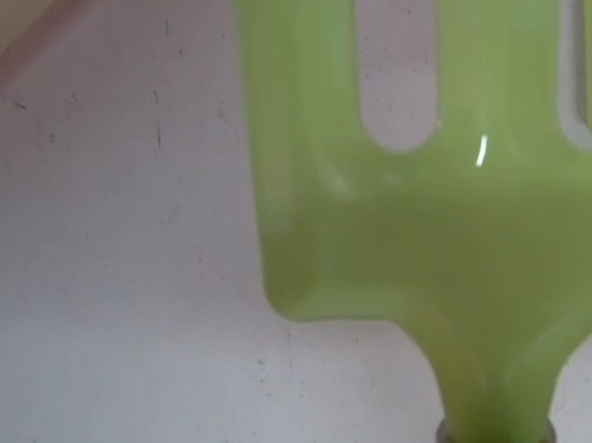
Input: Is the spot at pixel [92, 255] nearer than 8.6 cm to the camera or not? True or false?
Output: false
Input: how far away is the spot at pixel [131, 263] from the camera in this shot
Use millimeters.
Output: 187 mm
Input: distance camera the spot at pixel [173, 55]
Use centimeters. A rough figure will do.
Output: 18 cm
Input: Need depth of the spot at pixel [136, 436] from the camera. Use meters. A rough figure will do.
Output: 0.19 m
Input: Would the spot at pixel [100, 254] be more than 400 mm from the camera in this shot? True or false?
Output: false
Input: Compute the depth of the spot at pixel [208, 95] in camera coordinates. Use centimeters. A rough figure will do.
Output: 18 cm
